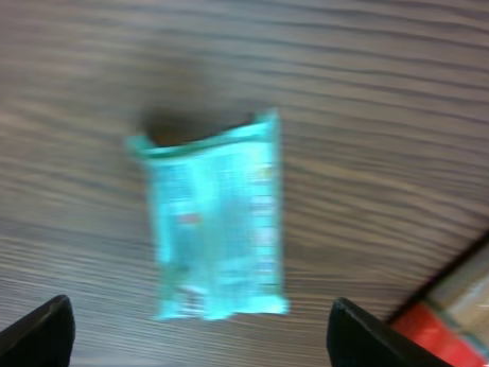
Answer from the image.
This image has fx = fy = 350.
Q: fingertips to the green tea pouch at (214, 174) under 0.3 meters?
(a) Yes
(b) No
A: a
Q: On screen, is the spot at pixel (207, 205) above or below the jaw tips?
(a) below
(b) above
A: b
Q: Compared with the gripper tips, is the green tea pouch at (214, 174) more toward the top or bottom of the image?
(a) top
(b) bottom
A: a
